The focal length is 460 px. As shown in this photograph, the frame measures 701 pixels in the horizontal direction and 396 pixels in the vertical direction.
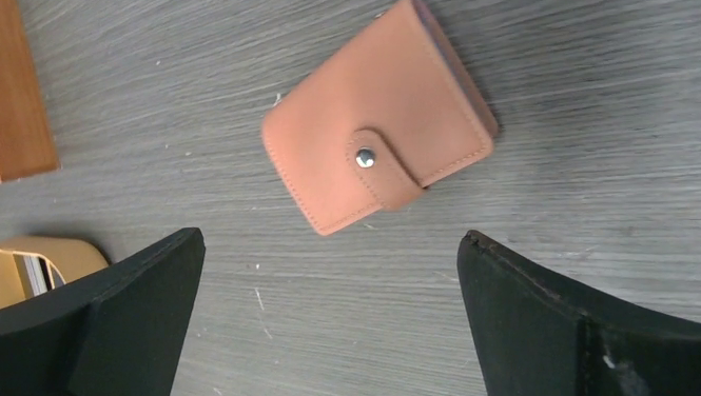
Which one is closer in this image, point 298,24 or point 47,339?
point 47,339

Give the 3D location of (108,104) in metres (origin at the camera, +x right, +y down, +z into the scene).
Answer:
(-0.184, -0.071, 0.337)

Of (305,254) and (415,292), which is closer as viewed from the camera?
(415,292)

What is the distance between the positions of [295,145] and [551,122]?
120mm

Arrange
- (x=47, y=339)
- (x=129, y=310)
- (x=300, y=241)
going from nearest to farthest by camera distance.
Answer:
(x=47, y=339) < (x=129, y=310) < (x=300, y=241)

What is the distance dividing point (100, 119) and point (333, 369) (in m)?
0.257

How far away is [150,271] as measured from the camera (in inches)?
4.13

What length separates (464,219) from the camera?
0.222 meters

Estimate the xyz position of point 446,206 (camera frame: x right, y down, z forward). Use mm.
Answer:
(47, 4, 225)

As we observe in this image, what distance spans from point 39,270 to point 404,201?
0.402m

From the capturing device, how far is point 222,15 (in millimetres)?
259

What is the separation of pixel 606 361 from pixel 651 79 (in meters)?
0.142

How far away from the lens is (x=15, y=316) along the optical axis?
3.00 inches

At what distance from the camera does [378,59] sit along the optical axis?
0.199 metres

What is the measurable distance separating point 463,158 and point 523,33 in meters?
0.056

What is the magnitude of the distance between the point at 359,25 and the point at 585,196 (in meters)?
0.128

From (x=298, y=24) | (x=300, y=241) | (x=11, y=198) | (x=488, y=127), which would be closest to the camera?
(x=488, y=127)

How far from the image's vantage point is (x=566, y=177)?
0.194 metres

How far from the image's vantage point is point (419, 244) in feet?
0.782

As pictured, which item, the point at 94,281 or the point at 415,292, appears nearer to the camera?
the point at 94,281

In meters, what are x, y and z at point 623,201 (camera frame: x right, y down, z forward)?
(0.110, 0.001, 0.186)

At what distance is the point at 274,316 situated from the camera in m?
0.309

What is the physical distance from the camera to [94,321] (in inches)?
3.17
